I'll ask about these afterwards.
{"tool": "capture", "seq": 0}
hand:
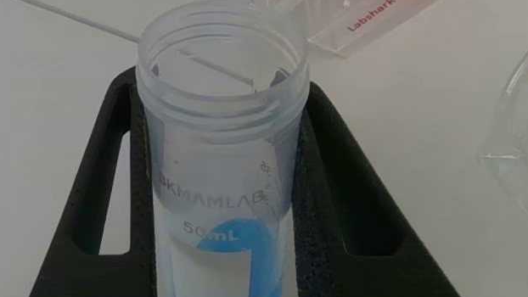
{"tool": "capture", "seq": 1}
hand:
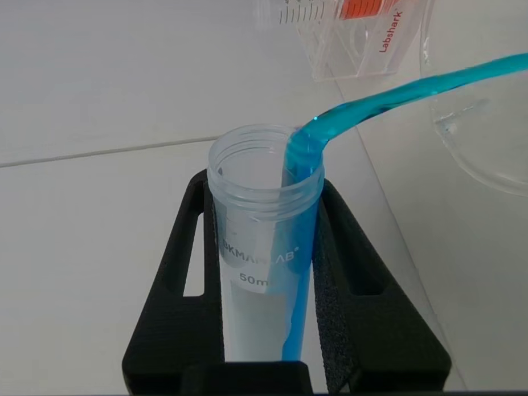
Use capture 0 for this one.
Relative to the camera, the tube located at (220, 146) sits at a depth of 10.5 centimeters.
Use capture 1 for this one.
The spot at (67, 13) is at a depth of 49.5 centimeters.
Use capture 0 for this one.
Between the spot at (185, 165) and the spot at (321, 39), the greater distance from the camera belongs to the spot at (321, 39).
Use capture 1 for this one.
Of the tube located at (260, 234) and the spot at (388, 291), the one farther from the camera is the tube located at (260, 234).
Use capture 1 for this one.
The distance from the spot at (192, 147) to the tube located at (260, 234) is 31.4 centimeters.
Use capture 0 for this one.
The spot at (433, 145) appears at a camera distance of 35.2 centimeters.
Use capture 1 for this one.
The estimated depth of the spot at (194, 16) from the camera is 50.8 centimeters.
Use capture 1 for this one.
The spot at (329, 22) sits 28.1 centimeters from the camera.
